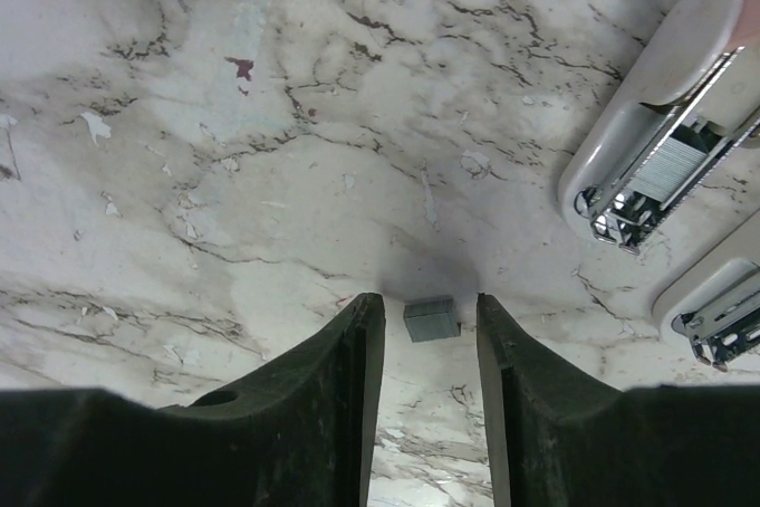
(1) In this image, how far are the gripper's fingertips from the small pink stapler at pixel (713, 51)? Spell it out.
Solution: ten centimetres
